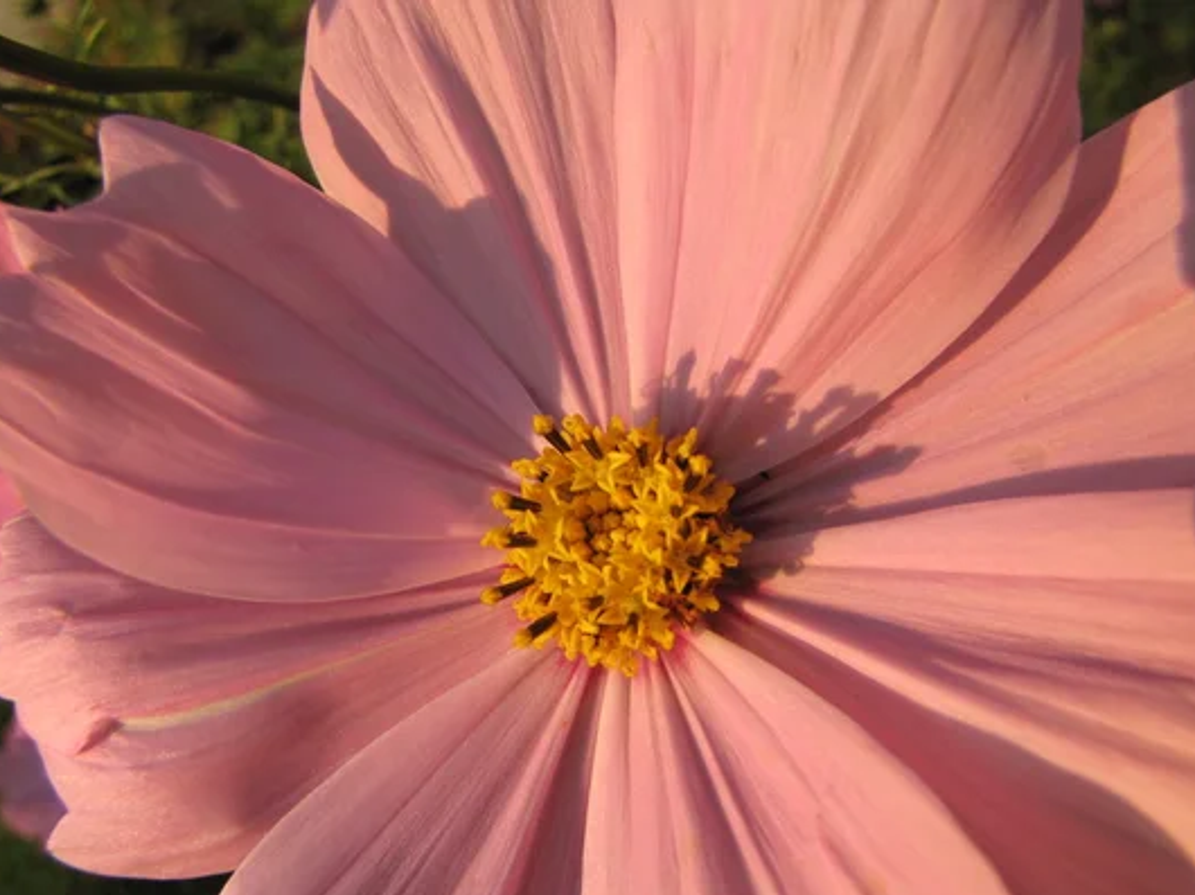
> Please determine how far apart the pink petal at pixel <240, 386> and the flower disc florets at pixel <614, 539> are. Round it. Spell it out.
One inch
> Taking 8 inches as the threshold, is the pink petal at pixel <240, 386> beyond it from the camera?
No
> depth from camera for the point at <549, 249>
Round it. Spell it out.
Four inches
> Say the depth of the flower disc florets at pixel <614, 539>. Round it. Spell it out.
Four inches
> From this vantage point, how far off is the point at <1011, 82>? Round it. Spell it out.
Four inches
